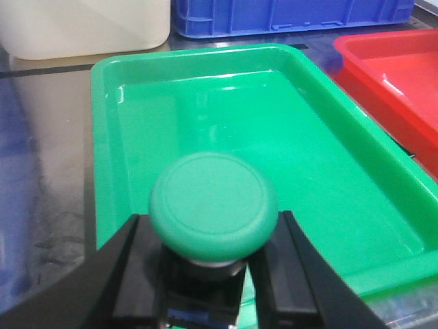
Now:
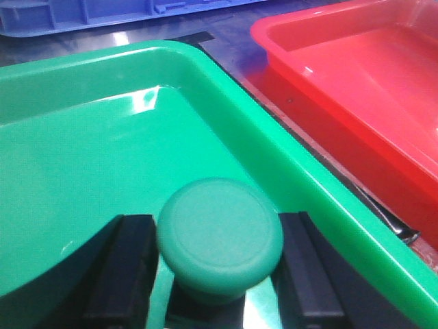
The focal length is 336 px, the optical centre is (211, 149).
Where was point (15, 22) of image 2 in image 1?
[191, 29]
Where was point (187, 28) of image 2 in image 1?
[290, 41]
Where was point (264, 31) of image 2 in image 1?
[344, 44]
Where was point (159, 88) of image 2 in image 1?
[270, 71]
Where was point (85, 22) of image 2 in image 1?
[229, 32]
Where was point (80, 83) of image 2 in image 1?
[228, 62]
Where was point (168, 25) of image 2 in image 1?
[278, 38]
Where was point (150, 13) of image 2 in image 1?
[268, 30]
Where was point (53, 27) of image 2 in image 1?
[211, 34]
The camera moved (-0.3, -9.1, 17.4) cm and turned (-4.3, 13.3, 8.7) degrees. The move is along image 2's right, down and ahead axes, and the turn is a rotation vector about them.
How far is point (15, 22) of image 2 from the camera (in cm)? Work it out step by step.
Match in image 1: (191, 29)
Lens distortion: small
With the camera's turn undone = (191, 29) rotated by (4.3, -13.3, -8.7) degrees = (87, 4)
Shift in x = 87 - 15 = 72 px
Pixels from centre = 87 - 211 = -124 px
Depth = (focal length * move right - pixels from centre * move ahead) / shift = (336 * (-0.3) - (-124) * 17.4) / 72 = (-100.8 - (-2157.6)) / 72 = 2056.8 / 72 = 28.6 cm
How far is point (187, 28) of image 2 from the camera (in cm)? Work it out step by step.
Match in image 1: (290, 41)
Lens distortion: small
With the camera's turn undone = (290, 41) rotated by (4.3, -13.3, -8.7) degrees = (193, 10)
Shift in y = 10 - 28 = -18 px
Pixels from centre = 10 - 149 = -139 px
Depth = (focal length * move down - pixels from centre * move ahead) / shift = (336 * (-9.1) - (-139) * 17.4) / (-18) = (-3057.6 - (-2418.6)) / (-18) = -639 / (-18) = 35.5 cm
